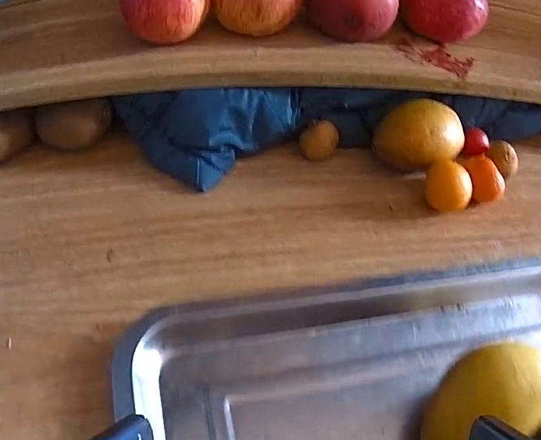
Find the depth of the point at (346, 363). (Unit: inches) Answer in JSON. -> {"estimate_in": 10}
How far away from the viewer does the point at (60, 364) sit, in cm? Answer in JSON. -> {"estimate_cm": 24}
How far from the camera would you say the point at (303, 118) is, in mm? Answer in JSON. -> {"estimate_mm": 353}
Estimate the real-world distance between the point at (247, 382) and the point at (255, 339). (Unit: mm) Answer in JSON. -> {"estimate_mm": 25}
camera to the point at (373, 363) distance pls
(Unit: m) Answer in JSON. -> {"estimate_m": 0.25}
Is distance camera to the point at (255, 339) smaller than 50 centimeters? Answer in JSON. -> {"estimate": true}
